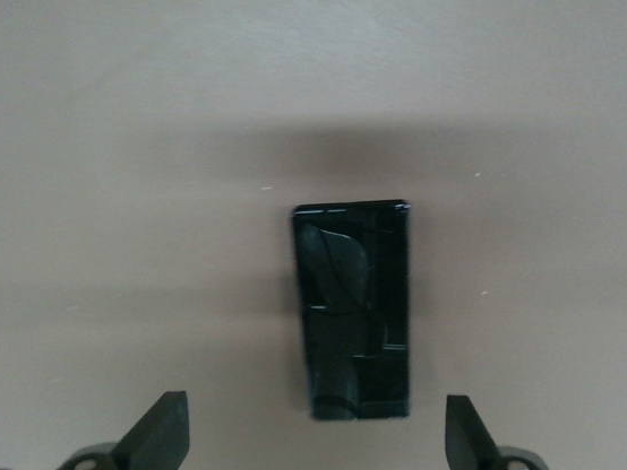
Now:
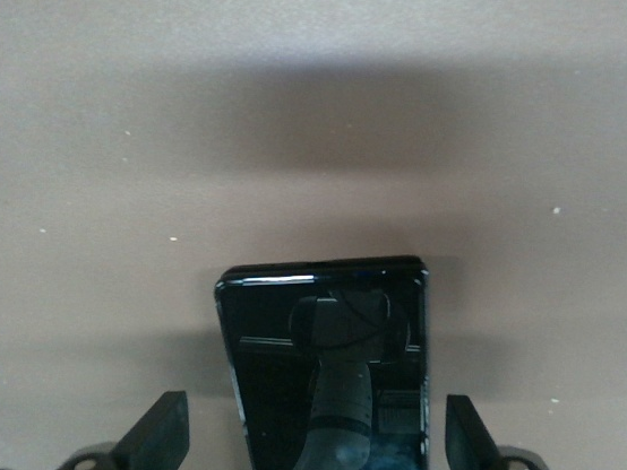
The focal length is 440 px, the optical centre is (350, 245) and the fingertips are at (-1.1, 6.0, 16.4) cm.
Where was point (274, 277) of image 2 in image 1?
[323, 210]
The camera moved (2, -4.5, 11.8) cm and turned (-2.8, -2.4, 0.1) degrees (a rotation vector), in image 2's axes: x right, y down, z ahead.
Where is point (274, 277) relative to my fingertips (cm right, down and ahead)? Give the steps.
Same point in image 1: (323, 210)
Lens distortion: small
Corrected for the turn = (323, 210) rotated by (2.8, 2.4, -0.1) degrees = (341, 188)
Shift in y = 188 - 277 = -89 px
Pixels from centre = 188 - 245 = -57 px
Depth = (focal length * move down - pixels from centre * move ahead) / shift = (440 * (-4.5) - (-57) * 11.8) / (-89) = (-1980 - (-672.6)) / (-89) = -1307.4 / (-89) = 14.7 cm
Right of the camera = (x - centre x) * depth / focal length = (274 - 350) * 14.7 / 440 = -2.5 cm
Down from the camera = (y - centre y) * depth / focal length = (277 - 245) * 14.7 / 440 = 1.1 cm
Offset = (right, down, depth) - fingertips = (-2.5, 1.1, 14.7) - (-1.1, 6.0, 16.4) = (-1.4, -4.9, -1.7) cm
Between the fingers? no
